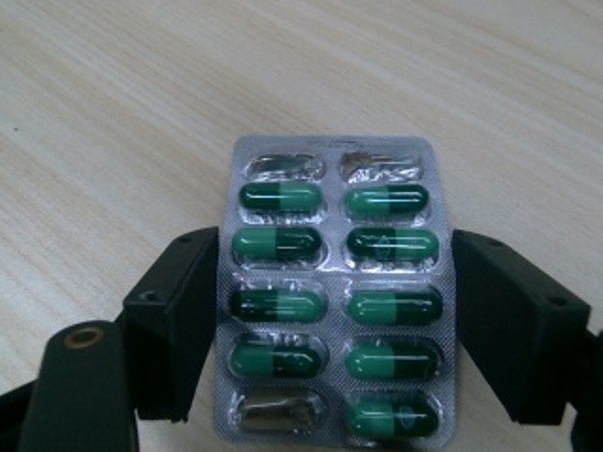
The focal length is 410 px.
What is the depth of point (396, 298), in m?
0.08
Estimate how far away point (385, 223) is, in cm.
8.9
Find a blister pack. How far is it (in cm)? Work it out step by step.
Position in the image: (336, 300)
Edges: (219, 289), (455, 293)
Span in pixels = sqrt((455 - 219)**2 + (293 - 289)**2) = 236 px
Real span ~ 4.9 cm
Distance = focal length * real span / span in pixels = 410 * 4.9 / 236 = 8.5 cm
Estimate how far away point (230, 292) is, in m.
0.09
